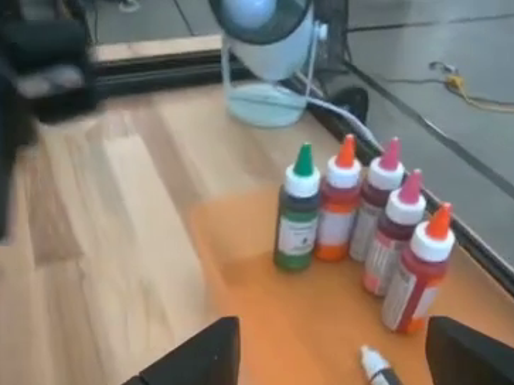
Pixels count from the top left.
Q1. How far forward, along the gripper's axis, is the red-labelled bottle at x=419, y=273 from the tips of the jaws in mm?
A1. roughly 202 mm

Q2. How far to the side of the end effector does the red-labelled bottle at x=419, y=273 lie in mm?
A2. right: 80 mm

